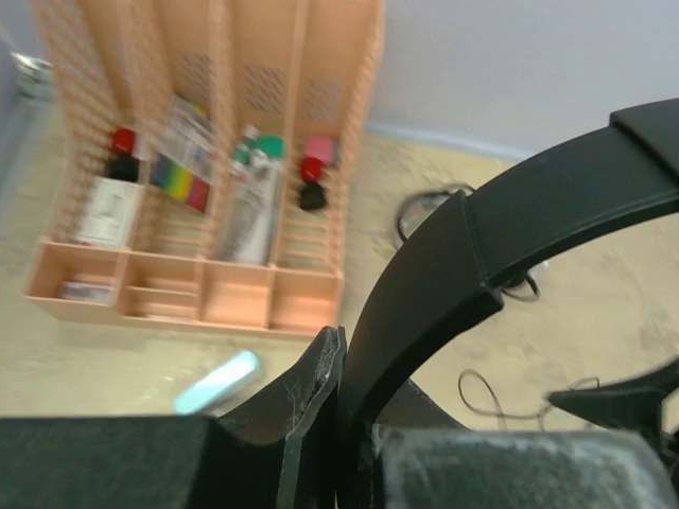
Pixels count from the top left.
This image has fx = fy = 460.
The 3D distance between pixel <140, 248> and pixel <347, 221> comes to 28.0 cm.
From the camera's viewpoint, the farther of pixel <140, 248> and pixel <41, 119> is pixel <41, 119>.
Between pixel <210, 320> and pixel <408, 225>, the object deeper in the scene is pixel <408, 225>.
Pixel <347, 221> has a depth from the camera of 68.5 cm.
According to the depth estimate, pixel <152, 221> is 60.6 cm from the camera.
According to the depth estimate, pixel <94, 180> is 60.2 cm from the camera.
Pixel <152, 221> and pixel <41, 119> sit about 24.7 cm from each other.
